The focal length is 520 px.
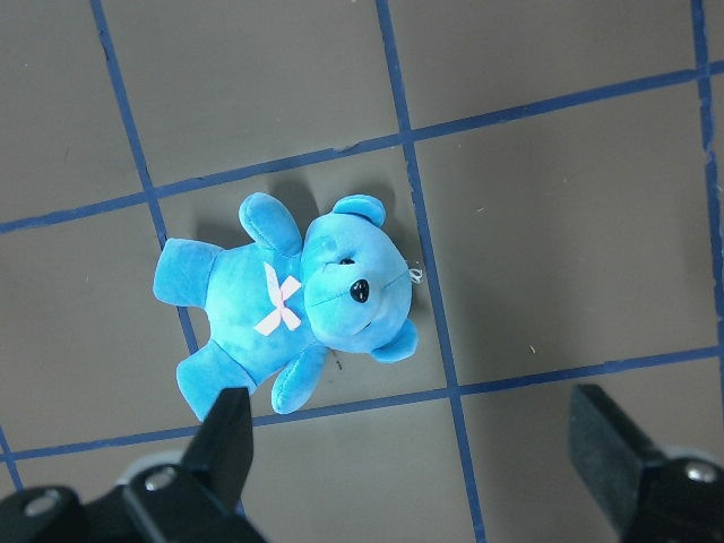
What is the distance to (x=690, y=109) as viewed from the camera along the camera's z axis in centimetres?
41.8

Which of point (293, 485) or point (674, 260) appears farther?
point (293, 485)

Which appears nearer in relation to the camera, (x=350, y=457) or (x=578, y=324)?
(x=578, y=324)

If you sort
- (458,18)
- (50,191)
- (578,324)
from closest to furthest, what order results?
(458,18) → (578,324) → (50,191)

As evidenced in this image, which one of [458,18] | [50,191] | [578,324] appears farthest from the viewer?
[50,191]

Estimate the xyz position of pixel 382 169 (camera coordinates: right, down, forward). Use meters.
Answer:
(0.014, -0.087, 0.449)

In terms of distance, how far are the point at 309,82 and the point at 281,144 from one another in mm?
57

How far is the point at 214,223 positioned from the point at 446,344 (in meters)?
0.235

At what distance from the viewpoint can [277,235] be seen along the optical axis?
410mm

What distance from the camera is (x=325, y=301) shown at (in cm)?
38.9

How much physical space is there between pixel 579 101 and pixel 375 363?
283mm

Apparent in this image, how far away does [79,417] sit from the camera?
0.516 m

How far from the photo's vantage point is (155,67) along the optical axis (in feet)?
1.494

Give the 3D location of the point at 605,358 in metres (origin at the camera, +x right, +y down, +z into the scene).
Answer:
(0.208, 0.076, 0.455)

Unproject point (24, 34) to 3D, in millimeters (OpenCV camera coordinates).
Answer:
(-305, -210, 463)

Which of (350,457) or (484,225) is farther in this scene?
(350,457)

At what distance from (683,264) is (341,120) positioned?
0.312m

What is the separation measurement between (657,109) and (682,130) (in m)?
0.027

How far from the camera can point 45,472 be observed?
0.528 meters

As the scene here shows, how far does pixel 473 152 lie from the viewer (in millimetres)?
439

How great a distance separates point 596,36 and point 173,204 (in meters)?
0.384

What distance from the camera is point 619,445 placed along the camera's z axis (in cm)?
11.3

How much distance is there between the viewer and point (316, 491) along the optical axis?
1.647ft
